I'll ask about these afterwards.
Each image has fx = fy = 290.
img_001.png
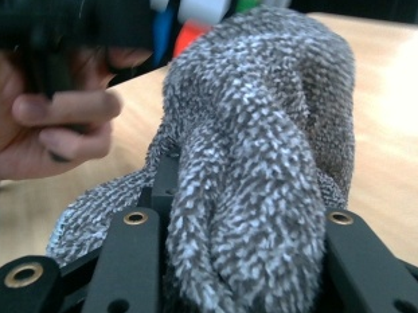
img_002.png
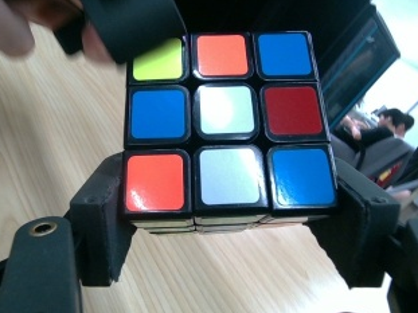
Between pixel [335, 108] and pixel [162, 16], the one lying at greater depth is pixel [335, 108].
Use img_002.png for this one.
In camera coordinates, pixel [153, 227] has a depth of 8.3 cm.
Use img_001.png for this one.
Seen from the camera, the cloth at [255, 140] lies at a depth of 7.1 cm.
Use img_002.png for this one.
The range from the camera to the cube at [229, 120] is 8.1 cm.
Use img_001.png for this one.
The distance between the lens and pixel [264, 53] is 8.6 cm.
